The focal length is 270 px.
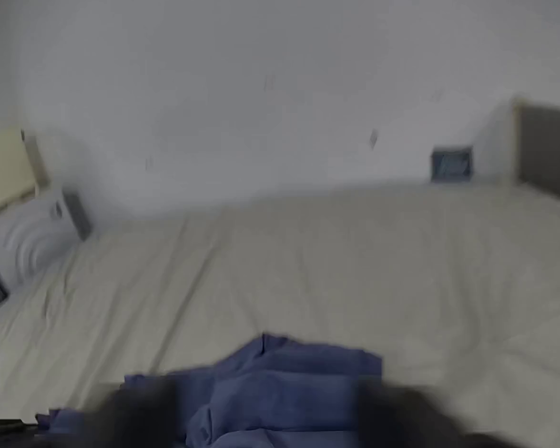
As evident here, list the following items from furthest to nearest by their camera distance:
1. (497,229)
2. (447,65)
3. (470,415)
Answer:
(447,65), (497,229), (470,415)

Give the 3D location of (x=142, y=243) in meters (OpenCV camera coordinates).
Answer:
(-0.427, 0.052, 0.773)

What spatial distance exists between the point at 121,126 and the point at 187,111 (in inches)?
15.43

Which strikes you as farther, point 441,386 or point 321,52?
point 321,52

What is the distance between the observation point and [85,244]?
920 millimetres

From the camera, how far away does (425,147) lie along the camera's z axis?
0.90m

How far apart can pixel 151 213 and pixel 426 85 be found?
1.22 meters

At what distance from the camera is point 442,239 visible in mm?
469

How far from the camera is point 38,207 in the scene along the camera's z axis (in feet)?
3.28

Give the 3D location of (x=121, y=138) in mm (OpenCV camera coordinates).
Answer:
(-771, -446, 1160)

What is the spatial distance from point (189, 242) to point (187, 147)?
1.953 ft

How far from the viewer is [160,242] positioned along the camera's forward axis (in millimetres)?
738

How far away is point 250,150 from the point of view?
1.06 m

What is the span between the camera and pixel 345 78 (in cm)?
86.8

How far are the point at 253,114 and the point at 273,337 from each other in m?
0.88

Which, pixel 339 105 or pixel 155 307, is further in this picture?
pixel 339 105

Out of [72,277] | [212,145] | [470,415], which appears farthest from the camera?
[212,145]

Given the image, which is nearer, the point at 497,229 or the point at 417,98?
the point at 497,229

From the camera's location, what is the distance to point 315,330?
0.35 meters

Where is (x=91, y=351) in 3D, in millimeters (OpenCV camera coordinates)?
(-344, 222, 376)

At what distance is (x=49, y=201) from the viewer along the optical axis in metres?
1.06

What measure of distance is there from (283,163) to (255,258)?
60.4 centimetres

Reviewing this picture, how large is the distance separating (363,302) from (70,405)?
49.3 cm
